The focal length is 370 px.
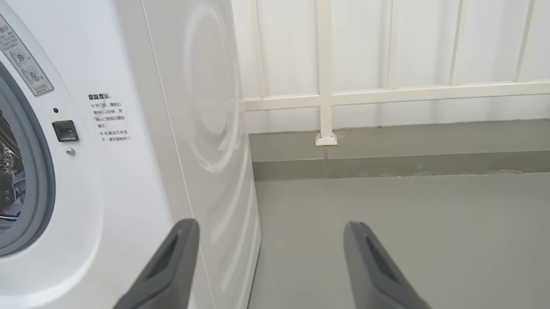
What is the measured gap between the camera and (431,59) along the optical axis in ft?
3.390

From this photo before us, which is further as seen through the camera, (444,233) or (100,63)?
(444,233)

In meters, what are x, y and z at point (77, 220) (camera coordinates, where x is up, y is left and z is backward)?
(-0.074, 0.219, -0.394)

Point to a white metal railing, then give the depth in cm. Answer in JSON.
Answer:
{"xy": [454, 85], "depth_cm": 102.7}

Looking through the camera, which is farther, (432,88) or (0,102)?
(432,88)

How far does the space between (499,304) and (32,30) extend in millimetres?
752

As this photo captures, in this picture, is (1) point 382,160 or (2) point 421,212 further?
(1) point 382,160

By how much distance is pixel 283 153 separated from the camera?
108.2cm

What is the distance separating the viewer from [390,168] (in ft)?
3.332

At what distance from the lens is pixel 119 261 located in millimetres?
390

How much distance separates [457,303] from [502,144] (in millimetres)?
558

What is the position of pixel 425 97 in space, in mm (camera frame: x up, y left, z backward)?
(155, -409, -1018)

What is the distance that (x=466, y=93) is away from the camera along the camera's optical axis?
101.0 cm

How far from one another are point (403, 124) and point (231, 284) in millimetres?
837

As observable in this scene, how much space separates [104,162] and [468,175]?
3.061 ft

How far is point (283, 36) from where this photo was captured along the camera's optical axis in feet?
3.337

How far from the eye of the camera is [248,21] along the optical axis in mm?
1001

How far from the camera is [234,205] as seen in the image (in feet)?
1.922
